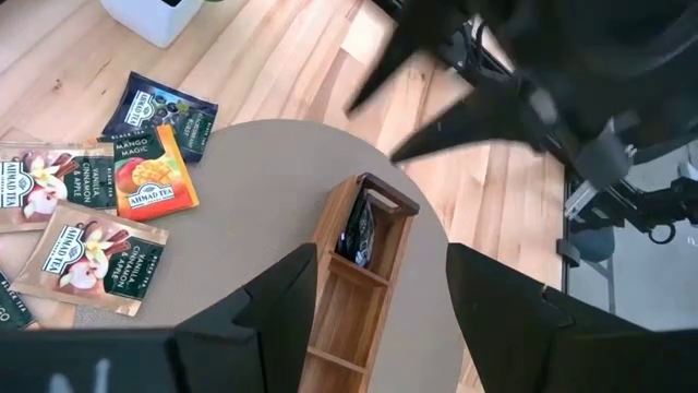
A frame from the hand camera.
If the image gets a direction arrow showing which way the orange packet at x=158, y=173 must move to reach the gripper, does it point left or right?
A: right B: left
A: right
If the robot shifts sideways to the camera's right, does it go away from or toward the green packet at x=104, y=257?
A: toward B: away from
B: away from
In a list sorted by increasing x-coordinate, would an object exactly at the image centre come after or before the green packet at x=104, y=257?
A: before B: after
B: after
